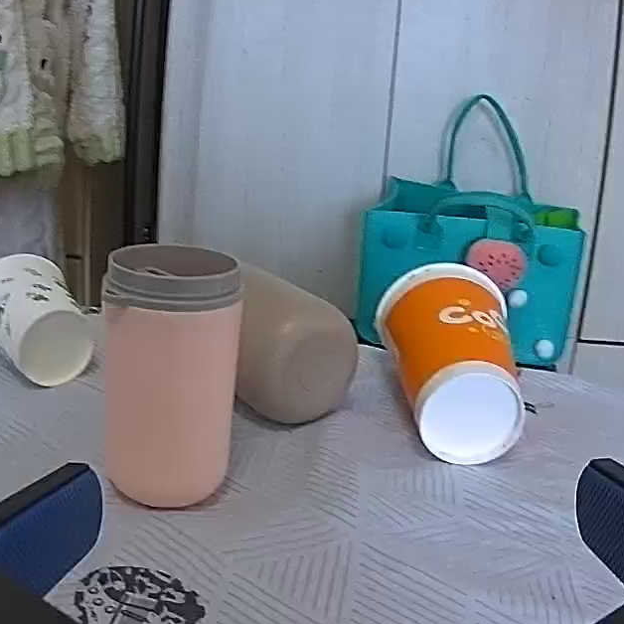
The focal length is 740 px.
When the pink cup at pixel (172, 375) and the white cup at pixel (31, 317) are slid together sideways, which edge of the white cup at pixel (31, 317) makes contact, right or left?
Right.
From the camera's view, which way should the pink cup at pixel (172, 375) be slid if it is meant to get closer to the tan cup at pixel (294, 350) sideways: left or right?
Right.
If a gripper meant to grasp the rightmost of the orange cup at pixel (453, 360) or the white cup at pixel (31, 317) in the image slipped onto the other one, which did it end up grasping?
The white cup.
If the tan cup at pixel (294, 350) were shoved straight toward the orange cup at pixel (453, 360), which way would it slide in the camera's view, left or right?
Right.
